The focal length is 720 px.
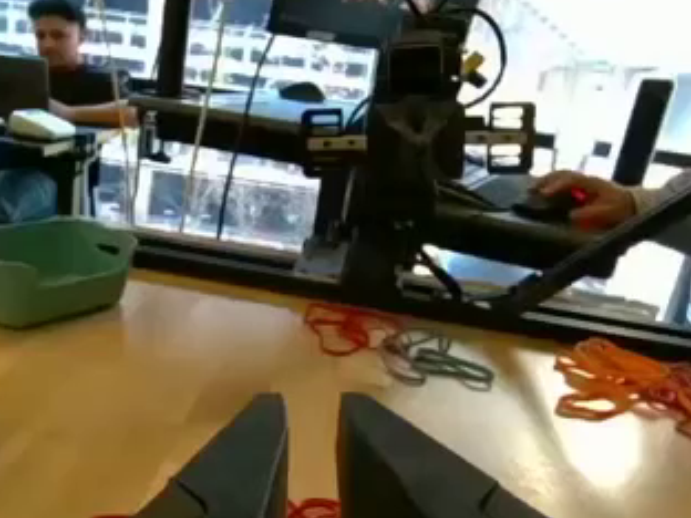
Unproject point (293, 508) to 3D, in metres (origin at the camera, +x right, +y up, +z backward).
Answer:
(-0.029, -0.138, -0.389)

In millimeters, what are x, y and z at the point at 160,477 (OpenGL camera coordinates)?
(-106, -125, -394)

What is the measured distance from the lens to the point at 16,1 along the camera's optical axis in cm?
288.6

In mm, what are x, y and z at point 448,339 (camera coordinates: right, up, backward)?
(96, -79, -707)

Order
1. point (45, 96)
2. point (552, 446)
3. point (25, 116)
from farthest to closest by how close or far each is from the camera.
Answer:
point (45, 96) → point (25, 116) → point (552, 446)

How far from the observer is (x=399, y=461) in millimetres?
81

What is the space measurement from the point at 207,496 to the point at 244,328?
577 mm

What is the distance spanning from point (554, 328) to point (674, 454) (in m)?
0.214

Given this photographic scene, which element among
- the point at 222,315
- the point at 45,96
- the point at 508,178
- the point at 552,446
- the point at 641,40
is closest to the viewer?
the point at 552,446

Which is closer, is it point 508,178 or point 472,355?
point 472,355

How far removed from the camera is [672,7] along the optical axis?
2890mm

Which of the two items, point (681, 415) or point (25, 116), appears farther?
point (25, 116)

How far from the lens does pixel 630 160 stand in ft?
9.489

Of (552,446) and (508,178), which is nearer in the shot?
(552,446)

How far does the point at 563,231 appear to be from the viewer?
3.264 feet

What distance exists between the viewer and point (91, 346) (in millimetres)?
544

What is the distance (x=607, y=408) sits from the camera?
2.001 feet

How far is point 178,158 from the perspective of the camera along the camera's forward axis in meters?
1.163

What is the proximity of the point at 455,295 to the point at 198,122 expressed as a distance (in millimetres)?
532

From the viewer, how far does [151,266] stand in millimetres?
756

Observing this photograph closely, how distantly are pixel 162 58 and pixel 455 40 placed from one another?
28.41 inches

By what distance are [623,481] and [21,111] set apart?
192.5 centimetres

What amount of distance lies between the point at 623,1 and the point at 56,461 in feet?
9.747
